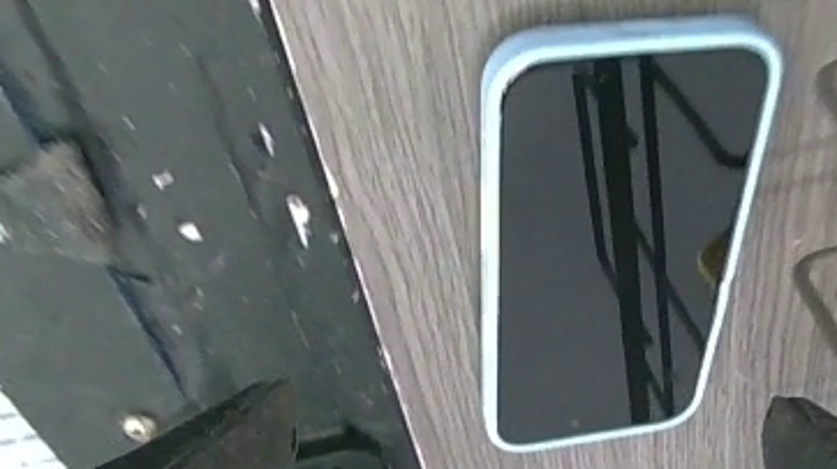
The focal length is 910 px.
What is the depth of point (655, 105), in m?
0.227
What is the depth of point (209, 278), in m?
0.247
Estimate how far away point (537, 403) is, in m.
0.295
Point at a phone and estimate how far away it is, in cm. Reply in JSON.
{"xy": [623, 128], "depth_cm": 23.0}
